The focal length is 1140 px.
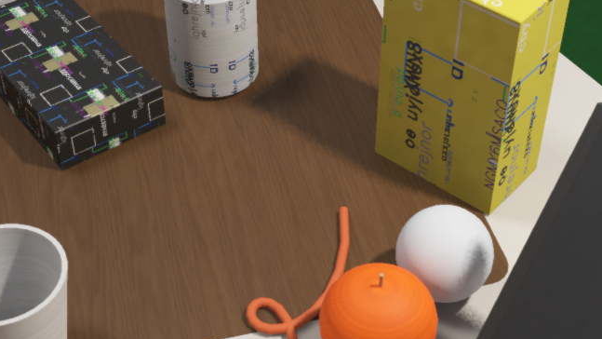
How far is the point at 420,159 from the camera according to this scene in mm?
818

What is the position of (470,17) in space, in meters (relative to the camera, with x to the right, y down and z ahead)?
(0.106, -0.095, 0.710)

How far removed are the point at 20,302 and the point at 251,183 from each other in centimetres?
19.2

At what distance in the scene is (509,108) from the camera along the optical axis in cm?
73.6

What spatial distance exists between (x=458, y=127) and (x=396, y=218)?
0.079m

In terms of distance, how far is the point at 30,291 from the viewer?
0.712 meters

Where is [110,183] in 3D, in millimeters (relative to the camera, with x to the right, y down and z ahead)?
(-138, 10, 826)

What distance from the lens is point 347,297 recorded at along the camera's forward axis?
0.669 metres

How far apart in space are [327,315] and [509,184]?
19.9 centimetres

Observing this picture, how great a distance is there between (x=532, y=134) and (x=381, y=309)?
206 mm

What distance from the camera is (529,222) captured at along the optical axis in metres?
0.798

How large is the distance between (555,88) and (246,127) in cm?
24.9

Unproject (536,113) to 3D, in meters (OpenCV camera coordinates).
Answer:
(0.162, -0.039, 0.780)

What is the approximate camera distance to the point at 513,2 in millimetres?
700

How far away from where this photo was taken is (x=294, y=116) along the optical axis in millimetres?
878

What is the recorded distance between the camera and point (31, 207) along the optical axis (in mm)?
808

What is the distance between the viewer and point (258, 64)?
2.975ft
